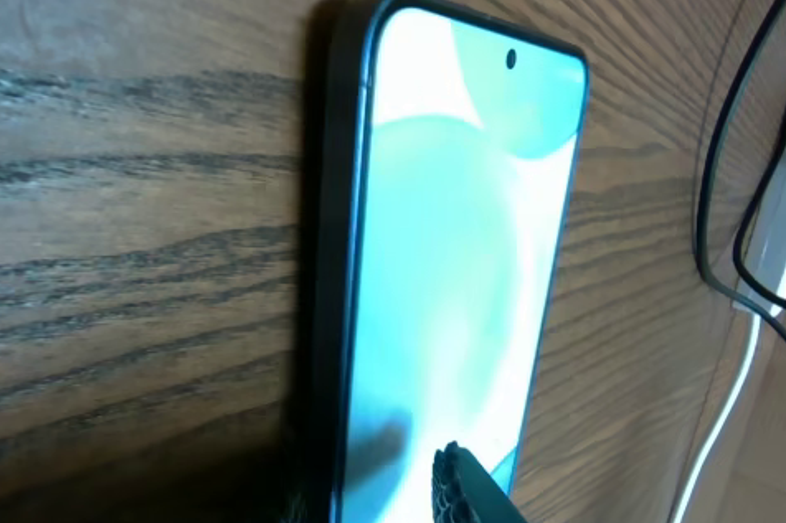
In the left-right direction, how far is the phone @ (454, 96) from the fingers? [inches] Tell me briefly. -> About 0.6 in to the right, I think.
which way in the cam pic up or down so the jaws face the phone @ (454, 96)
Tell me briefly. -> Up, as the camera sees it.
Along the line the hand is pointing, how far ahead of the fingertips does the phone @ (454, 96) lie? [inches] Tell me briefly. -> About 0.7 in, forward only.
